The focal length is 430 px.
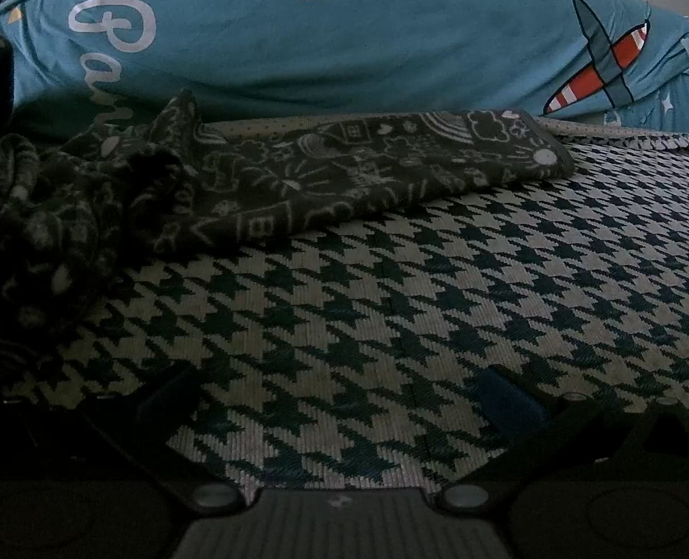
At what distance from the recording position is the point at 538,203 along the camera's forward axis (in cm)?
24.2

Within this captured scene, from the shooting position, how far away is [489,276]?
19.3cm

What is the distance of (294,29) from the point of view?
0.993 feet

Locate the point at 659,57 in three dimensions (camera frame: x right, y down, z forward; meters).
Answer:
(0.368, -0.255, 0.347)

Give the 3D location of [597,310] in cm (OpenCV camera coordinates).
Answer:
(11.7, 1.5, 17.4)

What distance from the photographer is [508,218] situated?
230 mm

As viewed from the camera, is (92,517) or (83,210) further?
(83,210)

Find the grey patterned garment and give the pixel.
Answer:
(278,180)

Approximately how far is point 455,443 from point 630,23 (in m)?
0.484

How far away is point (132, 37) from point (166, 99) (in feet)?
0.214

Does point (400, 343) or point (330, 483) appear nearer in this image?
point (330, 483)

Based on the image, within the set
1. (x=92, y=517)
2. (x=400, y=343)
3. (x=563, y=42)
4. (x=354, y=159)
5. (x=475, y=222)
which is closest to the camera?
(x=92, y=517)

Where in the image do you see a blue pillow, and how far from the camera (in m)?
[335,37], 0.310 m

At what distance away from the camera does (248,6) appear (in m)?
0.289

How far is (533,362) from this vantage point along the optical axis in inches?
6.11

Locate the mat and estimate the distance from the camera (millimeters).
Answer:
(450, 301), 181 millimeters

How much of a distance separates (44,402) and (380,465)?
130 millimetres

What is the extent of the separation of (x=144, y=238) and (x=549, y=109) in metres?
0.369

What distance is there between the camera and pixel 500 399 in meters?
0.120

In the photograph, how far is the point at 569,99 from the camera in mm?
357
